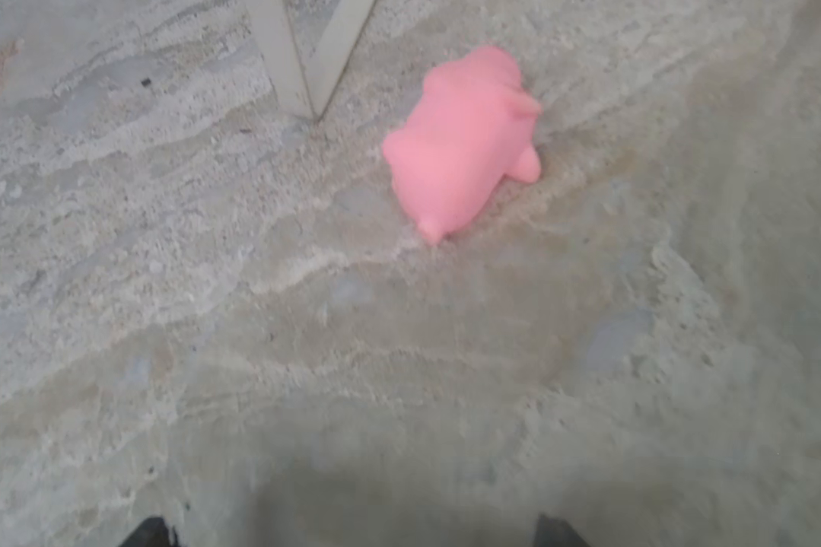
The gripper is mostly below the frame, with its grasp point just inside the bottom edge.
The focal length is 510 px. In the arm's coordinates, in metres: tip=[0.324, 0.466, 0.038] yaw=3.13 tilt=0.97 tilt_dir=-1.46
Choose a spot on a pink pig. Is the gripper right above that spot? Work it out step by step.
Pink pig: at (460, 146)
Going straight down, the gripper lands at: (361, 546)
Error right in the picture: about 0.028 m
Error up in the picture: about 0.080 m
Picture right, in the arm's axes = (cos(yaw), sin(yaw)) = (cos(3.13), sin(3.13)) = (-1.000, 0.012)
Picture up, in the arm's axes = (-sin(yaw), cos(yaw)) = (-0.012, -1.000)
Move = error right * picture right + error up * picture up = 0.028 * (-1.000, 0.012) + 0.080 * (-0.012, -1.000) = (-0.029, -0.080) m
Target = tip + move = (0.324, 0.466) + (-0.029, -0.080) = (0.295, 0.386) m
Distance to move = sqrt((-0.029)^2 + (-0.080)^2) = 0.085 m
Lined up (within 0.02 m)? 0.085 >= 0.02, so no
